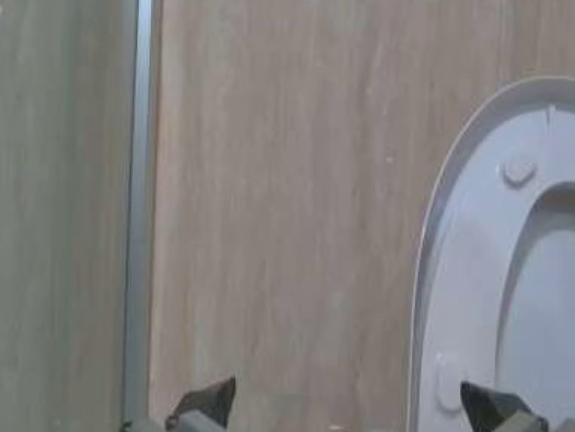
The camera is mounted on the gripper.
Question: Can you see whether pixel (x=184, y=53) or pixel (x=562, y=340) is farther from the camera? Tell me briefly.
Answer: Probably pixel (x=184, y=53).

Question: How much is the distance from pixel (x=562, y=340) to pixel (x=177, y=162) (cm)? Tell me briefly.
Answer: approx 62 cm

Question: Given pixel (x=209, y=70) and pixel (x=494, y=369), return the one closer to the camera. Answer in a sentence.
Answer: The closer one is pixel (x=494, y=369).

Question: In this picture, how far from the camera is pixel (x=177, y=162) (cm)? Answer in a sentence.
Answer: It's 85 cm away.

Question: What is the distance between the camera and pixel (x=109, y=420) (cm)? Tell me briefly.
Answer: Close to 77 cm.

Question: Say the depth of pixel (x=9, y=68). Report lengths in cm. Tell me briefly.
Answer: Looks like 84 cm.

